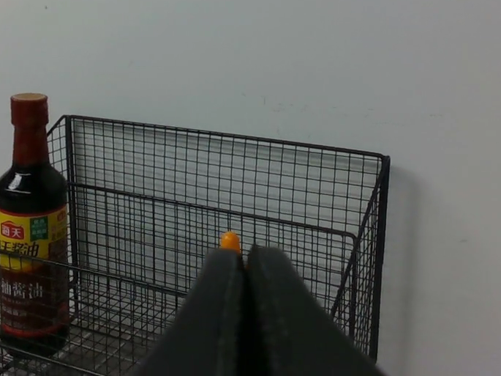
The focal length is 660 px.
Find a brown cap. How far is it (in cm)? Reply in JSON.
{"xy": [30, 102], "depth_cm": 62.5}
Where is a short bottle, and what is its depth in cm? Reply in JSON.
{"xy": [30, 185], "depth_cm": 63.6}
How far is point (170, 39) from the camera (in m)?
0.679
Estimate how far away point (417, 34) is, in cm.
58.2
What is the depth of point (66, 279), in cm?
68.4
